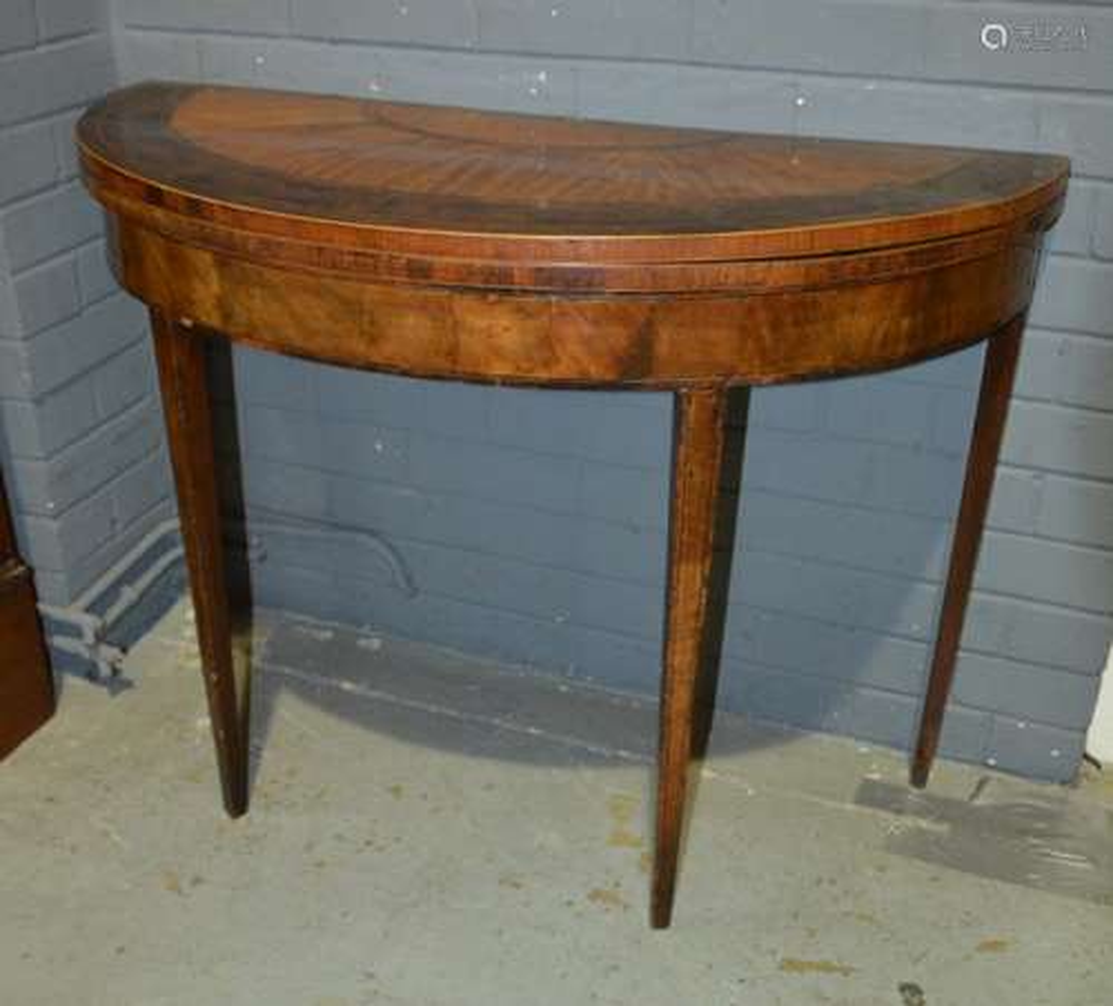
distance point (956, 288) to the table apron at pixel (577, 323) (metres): 0.4
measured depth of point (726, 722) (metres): 2.8
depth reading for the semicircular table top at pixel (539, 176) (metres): 2.1
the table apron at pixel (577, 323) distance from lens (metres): 1.9
